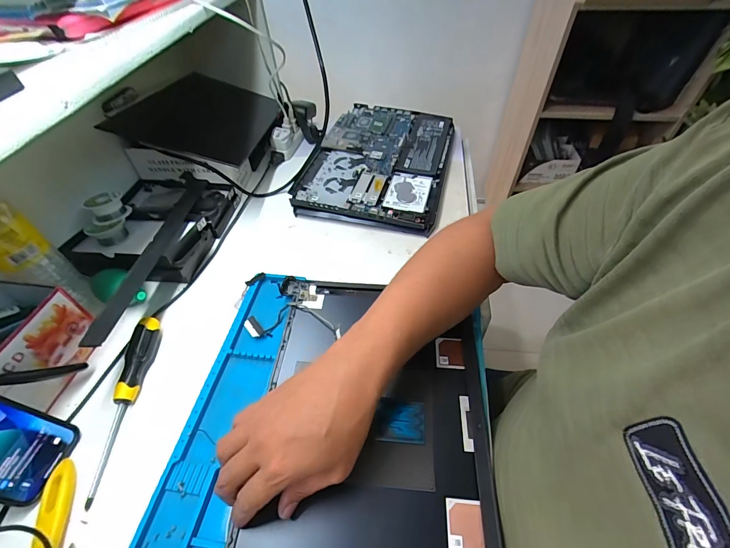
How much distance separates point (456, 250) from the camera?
35.5cm

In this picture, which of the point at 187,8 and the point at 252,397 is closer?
the point at 252,397

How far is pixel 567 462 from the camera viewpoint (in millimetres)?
257

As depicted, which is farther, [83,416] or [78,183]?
[78,183]

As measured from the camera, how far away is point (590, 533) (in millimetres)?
231

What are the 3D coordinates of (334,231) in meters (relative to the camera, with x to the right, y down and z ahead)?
(-0.052, -0.072, 0.588)

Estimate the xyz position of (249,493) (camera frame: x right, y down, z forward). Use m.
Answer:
(-0.091, 0.173, 0.275)

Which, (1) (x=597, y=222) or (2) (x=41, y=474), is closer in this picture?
(1) (x=597, y=222)

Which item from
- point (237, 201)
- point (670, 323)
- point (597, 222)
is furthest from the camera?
point (237, 201)

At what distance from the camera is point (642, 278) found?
0.235 meters

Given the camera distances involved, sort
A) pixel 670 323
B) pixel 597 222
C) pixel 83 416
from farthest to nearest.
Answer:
pixel 83 416
pixel 597 222
pixel 670 323

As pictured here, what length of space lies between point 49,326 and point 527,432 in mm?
515

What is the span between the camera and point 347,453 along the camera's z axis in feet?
0.913

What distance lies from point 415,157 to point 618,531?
60.0 cm

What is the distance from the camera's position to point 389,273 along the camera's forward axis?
54.7 centimetres

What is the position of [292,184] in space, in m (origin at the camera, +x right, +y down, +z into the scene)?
(-0.133, -0.166, 0.643)

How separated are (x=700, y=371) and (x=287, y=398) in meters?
0.270

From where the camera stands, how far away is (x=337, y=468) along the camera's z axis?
280mm

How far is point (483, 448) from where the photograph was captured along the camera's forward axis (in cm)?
35.0

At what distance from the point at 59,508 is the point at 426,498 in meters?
0.348

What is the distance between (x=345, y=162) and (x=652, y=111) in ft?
3.105

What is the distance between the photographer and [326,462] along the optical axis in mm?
270

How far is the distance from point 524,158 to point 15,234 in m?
1.221
